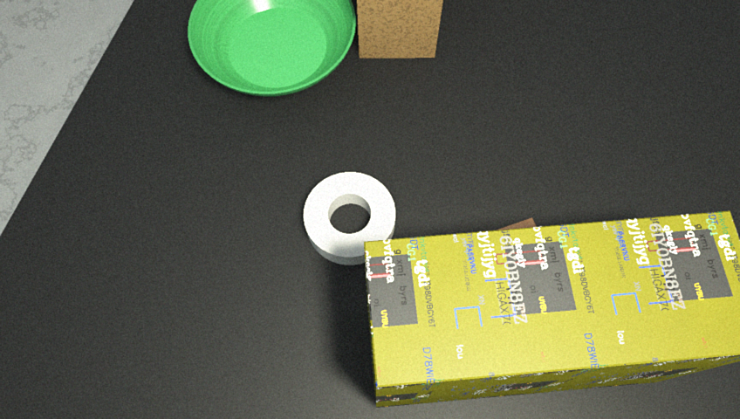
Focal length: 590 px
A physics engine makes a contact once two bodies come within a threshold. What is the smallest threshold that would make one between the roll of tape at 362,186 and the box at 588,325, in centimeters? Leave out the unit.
3
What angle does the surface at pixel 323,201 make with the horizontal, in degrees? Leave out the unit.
0
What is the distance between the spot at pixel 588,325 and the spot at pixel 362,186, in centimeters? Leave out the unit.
20
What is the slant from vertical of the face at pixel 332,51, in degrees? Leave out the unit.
48
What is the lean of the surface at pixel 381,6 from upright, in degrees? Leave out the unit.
0
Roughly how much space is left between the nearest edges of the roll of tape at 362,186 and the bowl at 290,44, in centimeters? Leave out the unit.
7
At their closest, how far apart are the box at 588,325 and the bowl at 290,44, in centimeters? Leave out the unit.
17
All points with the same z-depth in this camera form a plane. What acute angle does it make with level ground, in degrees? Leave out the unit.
23
